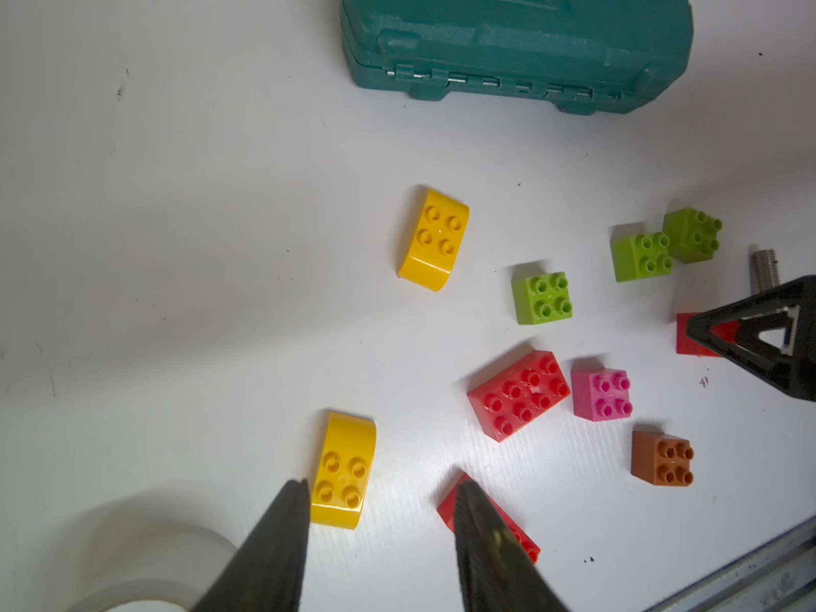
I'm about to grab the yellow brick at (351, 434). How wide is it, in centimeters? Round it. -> 3 cm.
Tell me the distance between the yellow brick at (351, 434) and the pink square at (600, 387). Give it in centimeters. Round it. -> 18 cm.
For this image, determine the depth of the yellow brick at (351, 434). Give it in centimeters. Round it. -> 21 cm.
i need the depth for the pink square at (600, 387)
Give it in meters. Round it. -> 0.24 m.
